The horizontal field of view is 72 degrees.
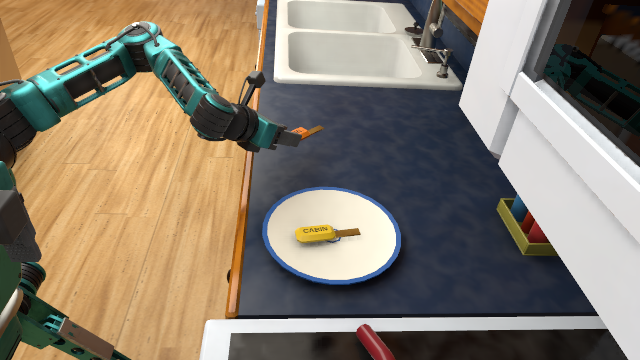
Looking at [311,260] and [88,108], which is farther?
[88,108]

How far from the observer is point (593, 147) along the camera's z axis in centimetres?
24.0

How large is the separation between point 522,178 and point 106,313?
1751 mm

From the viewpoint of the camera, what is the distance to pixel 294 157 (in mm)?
1010

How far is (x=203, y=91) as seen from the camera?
2.518 feet

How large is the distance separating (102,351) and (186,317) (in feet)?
2.350

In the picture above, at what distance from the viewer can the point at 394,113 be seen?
1217mm

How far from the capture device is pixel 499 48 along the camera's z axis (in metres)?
0.353

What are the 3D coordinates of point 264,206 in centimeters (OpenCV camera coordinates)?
(-10.8, 5.2, 86.7)

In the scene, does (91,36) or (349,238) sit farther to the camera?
(91,36)

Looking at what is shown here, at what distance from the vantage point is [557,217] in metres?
0.276

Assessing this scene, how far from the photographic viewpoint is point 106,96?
305.3cm

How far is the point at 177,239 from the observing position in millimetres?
2027

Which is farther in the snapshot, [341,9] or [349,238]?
[341,9]

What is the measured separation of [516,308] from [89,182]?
2203mm

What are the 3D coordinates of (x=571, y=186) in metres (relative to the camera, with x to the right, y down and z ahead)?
(0.149, 0.004, 0.263)

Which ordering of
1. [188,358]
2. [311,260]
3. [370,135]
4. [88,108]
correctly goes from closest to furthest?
[311,260]
[370,135]
[188,358]
[88,108]

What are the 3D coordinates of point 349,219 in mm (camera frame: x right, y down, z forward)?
(56, 75, 847)

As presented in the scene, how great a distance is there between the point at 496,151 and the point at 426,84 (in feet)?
3.419

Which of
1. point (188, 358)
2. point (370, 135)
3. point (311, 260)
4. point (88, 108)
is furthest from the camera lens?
point (88, 108)

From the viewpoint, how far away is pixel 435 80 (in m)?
1.378

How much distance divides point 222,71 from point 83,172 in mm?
1497

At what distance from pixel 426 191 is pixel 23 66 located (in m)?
3.529
